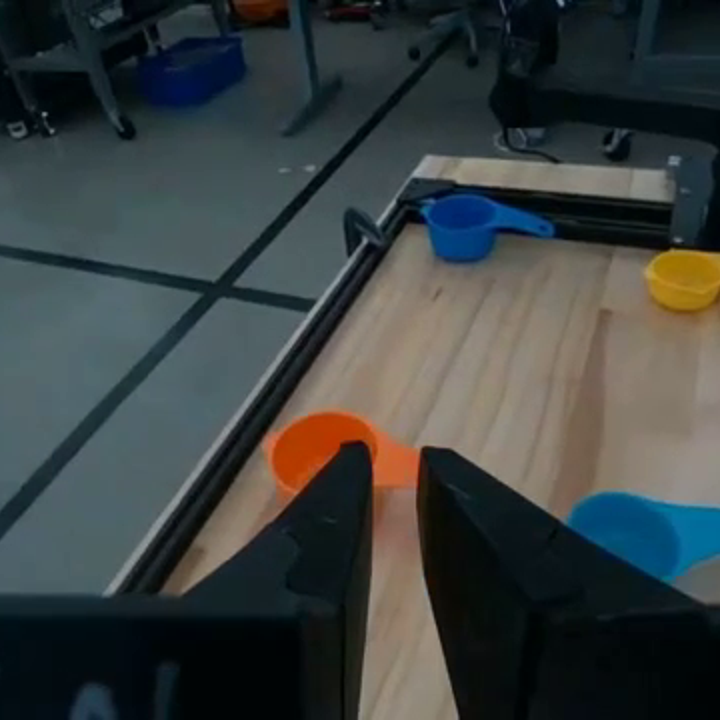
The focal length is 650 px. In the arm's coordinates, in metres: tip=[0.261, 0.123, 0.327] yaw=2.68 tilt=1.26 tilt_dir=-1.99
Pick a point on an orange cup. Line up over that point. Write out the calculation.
Orange cup: pixel (303, 447)
Where the gripper would land: below the image
Gap right in the image ≈ -0.082 m
Gap up in the image ≈ 0.290 m
Image right, in the arm's axes = (cos(yaw), sin(yaw)) = (cos(2.68), sin(2.68)) = (-0.895, 0.445)
Image up, in the arm's axes = (-sin(yaw), cos(yaw)) = (-0.445, -0.895)
Move = gap right × image right + gap up × image up = -0.082 × (-0.895, 0.445) + 0.290 × (-0.445, -0.895) = (-0.056, -0.296) m
Target = tip + move = (0.261, 0.123) + (-0.056, -0.296) = (0.205, -0.173) m
Length of the move = √((-0.056)² + (-0.296)²) = 0.301 m
Lined up before the move (within 0.02 m)? 0.301 ≥ 0.02, so no
